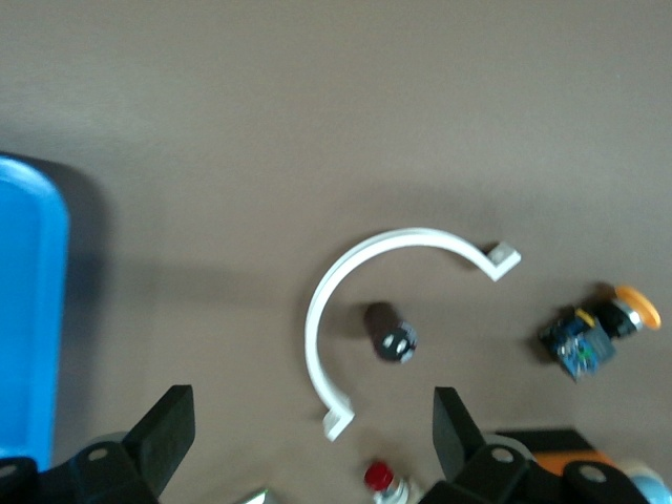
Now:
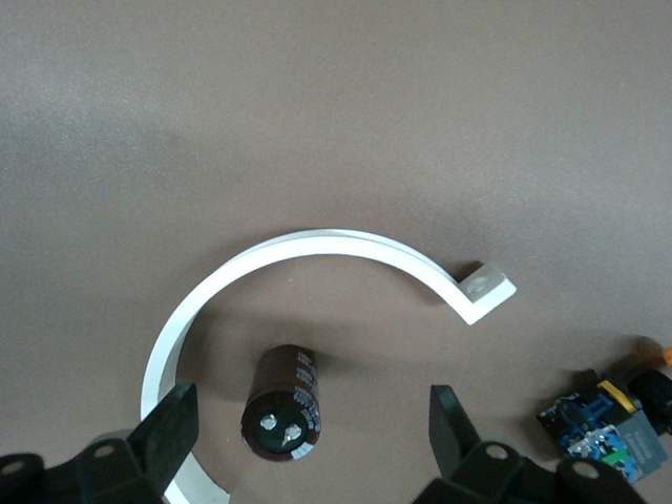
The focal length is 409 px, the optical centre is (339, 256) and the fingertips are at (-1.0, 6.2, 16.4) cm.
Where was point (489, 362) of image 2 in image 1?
[507, 304]
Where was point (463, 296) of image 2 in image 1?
[489, 264]
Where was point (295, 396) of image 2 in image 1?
[401, 326]
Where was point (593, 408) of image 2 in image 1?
[572, 327]
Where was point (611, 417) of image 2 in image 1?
[582, 331]
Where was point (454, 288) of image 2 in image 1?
[483, 259]
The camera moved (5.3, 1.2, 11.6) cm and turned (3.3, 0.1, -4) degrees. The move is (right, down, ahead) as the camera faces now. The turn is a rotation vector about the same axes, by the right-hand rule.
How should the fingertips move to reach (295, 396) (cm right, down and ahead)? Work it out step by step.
Match in image 1: (401, 326)
Lens distortion: small
Without the rotation = (401, 326) rotated by (-3.3, -0.1, 4) degrees = (395, 355)
Parallax in x = 395 - 295 = 100 px
Pixels from centre = 395 - 339 = 56 px
Depth = (focal length * move right - pixels from centre * move ahead) / parallax = (409 * 5.3 - 56 * 11.6) / 100 = (2167.7 - 649.6) / 100 = 1518.1 / 100 = 15.2 cm
Right of the camera = (x - centre x) * depth / focal length = (295 - 339) * 15.2 / 409 = -1.6 cm
Down from the camera = (y - centre y) * depth / focal length = (396 - 256) * 15.2 / 409 = 5.2 cm
Offset = (right, down, depth) - fingertips = (-1.6, 5.2, 15.2) - (-1.0, 6.2, 16.4) = (-0.6, -1.0, -1.2) cm
If I closed now, would that point be between the fingertips? maybe
